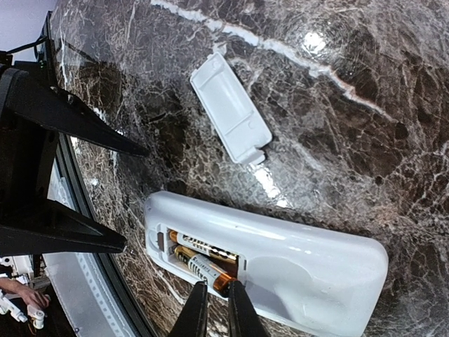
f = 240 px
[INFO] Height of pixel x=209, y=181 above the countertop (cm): 0
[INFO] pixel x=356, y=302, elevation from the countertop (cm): 2
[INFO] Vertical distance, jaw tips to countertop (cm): 3
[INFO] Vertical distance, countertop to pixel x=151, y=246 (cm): 2
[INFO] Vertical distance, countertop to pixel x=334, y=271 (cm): 2
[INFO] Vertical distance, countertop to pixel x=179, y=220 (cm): 2
